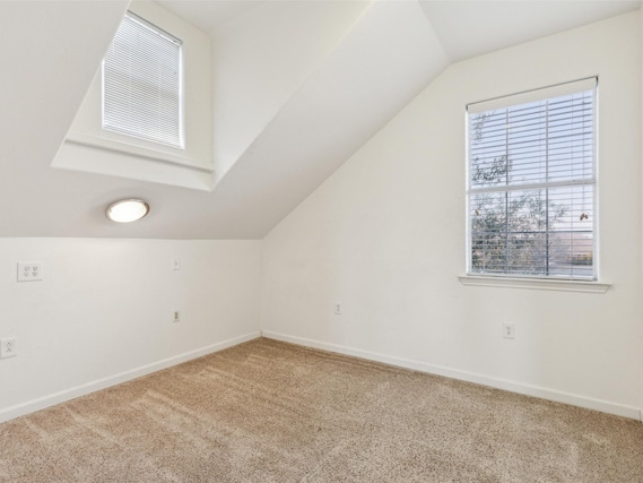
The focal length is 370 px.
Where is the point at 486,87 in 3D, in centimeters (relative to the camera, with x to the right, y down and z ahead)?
(125, -117, 279)

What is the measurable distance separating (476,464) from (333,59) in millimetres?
2402

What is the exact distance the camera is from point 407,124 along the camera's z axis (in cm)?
314

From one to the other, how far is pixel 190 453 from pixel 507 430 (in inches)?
70.9

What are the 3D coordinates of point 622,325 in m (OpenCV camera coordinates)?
(1.91, 0.53, 2.32)

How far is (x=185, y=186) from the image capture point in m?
2.66

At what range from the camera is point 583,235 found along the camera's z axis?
8.15 feet

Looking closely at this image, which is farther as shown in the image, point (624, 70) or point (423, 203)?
point (423, 203)

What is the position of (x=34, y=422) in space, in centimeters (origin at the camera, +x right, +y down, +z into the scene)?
(-174, 110, 225)

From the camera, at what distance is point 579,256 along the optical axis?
2499mm

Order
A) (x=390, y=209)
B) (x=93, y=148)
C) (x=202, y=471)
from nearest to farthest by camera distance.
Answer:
(x=202, y=471), (x=93, y=148), (x=390, y=209)

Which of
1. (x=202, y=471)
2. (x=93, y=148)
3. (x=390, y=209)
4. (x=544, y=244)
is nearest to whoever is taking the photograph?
(x=202, y=471)

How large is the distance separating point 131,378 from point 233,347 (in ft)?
3.34

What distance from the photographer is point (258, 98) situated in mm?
2600

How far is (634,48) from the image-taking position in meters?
2.28

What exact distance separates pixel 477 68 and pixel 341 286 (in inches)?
85.1

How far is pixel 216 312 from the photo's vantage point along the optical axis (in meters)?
3.64

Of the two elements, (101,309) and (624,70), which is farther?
(101,309)

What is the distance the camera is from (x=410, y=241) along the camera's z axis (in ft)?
10.3

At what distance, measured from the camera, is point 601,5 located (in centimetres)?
222

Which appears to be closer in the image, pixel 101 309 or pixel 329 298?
pixel 101 309

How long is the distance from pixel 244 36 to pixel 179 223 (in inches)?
60.0

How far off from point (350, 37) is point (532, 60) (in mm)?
1385
